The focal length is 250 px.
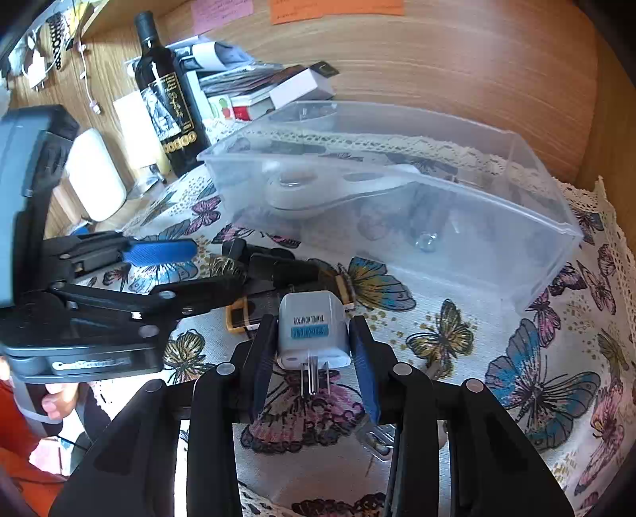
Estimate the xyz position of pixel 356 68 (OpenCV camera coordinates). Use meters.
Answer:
(0.065, -0.289, 0.276)

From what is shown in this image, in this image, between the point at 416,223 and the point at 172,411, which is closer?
the point at 172,411

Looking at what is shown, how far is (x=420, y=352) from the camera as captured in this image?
120mm

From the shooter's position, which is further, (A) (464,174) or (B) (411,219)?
(A) (464,174)

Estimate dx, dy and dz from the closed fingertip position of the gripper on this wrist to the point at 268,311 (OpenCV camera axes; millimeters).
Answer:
(-27, -9, 10)

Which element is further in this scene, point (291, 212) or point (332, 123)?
point (332, 123)

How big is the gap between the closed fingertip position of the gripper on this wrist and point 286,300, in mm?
26

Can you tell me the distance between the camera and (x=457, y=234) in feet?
0.381

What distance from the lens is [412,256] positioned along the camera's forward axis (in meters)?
0.146

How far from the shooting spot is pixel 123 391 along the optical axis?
0.369 feet

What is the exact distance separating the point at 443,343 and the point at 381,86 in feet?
1.141

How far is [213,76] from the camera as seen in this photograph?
0.839 feet

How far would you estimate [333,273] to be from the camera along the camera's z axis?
0.159 m

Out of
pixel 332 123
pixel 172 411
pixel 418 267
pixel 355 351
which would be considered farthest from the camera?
pixel 332 123

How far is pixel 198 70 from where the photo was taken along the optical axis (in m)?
0.244

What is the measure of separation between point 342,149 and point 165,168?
0.302 metres

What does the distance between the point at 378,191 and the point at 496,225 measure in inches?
2.58

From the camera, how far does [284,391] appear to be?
0.116m

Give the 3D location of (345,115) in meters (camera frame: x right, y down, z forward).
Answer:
(0.038, -0.174, 0.248)

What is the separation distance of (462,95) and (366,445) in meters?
0.400

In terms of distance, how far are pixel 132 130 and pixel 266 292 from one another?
1.360 feet

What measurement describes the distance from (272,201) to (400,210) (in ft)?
0.281

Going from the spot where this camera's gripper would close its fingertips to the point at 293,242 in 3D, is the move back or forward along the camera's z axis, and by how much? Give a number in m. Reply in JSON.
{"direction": "forward", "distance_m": 0.060}

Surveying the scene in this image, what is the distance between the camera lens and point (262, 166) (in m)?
0.139

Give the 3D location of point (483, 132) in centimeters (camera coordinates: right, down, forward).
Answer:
(17.2, -13.1, 17.5)

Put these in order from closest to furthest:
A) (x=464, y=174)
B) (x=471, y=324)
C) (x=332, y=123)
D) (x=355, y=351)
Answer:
(x=355, y=351), (x=471, y=324), (x=464, y=174), (x=332, y=123)

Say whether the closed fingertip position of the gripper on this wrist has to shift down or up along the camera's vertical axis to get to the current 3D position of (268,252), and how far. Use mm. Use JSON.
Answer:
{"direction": "up", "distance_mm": 44}
